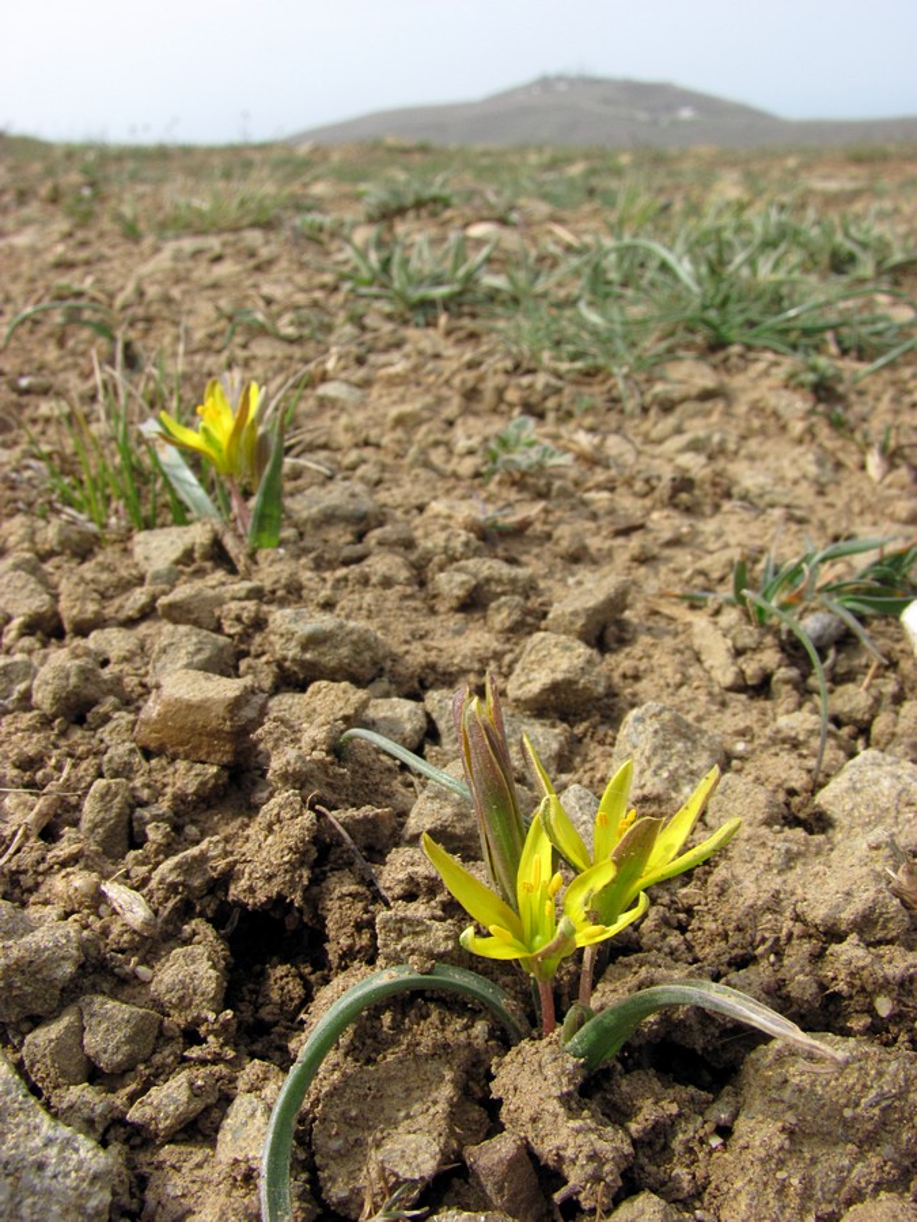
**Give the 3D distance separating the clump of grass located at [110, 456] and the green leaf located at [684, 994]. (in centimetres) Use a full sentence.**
The distance separating the clump of grass located at [110, 456] and the green leaf located at [684, 994] is roughly 26.4 centimeters.

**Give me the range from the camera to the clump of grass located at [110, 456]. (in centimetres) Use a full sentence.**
The camera is separated from the clump of grass located at [110, 456] by 43.5 centimeters.

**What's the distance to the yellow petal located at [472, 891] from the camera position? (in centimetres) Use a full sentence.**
Seen from the camera, the yellow petal located at [472, 891] lies at a depth of 24.3 centimeters.

